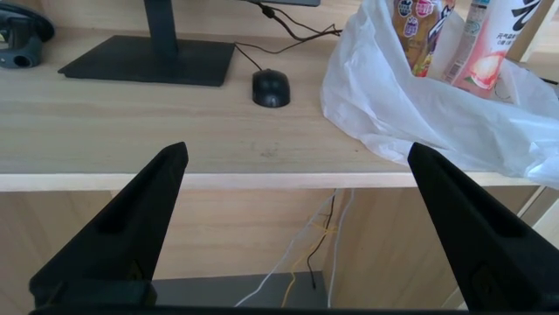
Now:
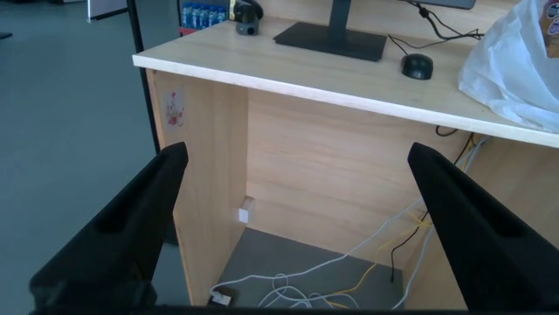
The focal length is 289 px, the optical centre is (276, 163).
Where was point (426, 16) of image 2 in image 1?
[272, 15]
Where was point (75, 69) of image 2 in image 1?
out of view
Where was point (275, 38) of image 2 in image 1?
[63, 70]
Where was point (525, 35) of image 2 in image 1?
[381, 43]
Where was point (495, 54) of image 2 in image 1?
[354, 72]
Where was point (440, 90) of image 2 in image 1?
[302, 121]
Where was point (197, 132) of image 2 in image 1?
out of view
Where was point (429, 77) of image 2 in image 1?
[287, 102]
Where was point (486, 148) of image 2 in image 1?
hidden
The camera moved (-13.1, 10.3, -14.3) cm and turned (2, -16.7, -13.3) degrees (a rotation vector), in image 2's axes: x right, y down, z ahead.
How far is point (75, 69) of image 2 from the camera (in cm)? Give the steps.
Same point in image 1: out of view, so can't triangulate
Depth ~ 246.9 cm
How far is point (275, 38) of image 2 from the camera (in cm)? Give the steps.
Same point in image 1: (63, 70)
Lens distortion: small
Corrected for the turn = (63, 70) rotated by (-2, 16.7, 13.3) degrees = (194, 62)
Disparity in x = 194 - 275 = -81 px
Pixels from centre = 194 - 276 = -82 px
Depth = (focal length * move right - pixels from centre * move ahead) / disparity = (289 * (-13.1) - (-82) * (-14.3)) / (-81) = (-3785.9 - 1172.6) / (-81) = -4958.5 / (-81) = 61.2 cm
